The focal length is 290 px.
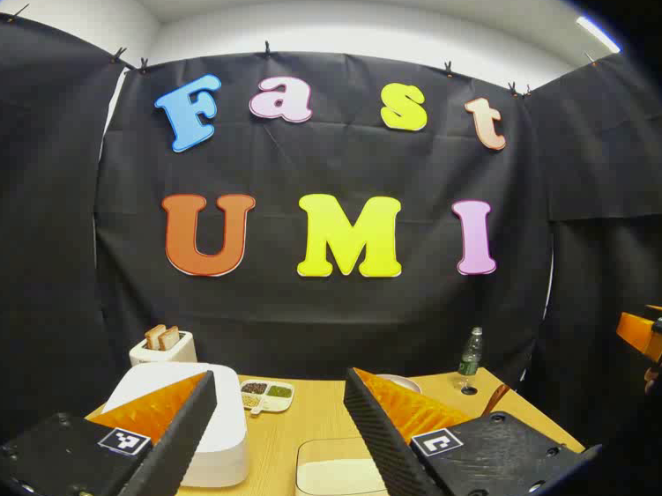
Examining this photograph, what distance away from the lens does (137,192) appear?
2.709ft

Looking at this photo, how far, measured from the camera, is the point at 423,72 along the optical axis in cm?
94.3

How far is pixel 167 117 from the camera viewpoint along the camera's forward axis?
2.815 ft

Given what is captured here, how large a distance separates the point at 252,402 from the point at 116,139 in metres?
1.176

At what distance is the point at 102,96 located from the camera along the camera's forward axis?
0.672 metres

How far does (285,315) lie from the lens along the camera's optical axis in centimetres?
89.6

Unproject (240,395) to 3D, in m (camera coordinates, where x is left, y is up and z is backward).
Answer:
(0.153, -0.300, -0.420)

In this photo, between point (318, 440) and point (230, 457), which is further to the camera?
point (318, 440)

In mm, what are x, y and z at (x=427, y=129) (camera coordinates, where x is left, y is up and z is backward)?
(-385, 514, -955)

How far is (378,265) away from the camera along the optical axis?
94.5 cm

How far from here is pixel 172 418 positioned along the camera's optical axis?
7.2cm

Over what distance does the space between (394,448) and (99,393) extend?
1.197 m

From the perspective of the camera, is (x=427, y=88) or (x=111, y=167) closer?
(x=111, y=167)

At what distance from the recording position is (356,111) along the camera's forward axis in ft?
3.099

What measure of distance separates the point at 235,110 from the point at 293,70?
0.320m

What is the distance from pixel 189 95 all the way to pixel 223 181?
1.564ft

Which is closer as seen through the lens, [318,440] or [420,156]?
[318,440]
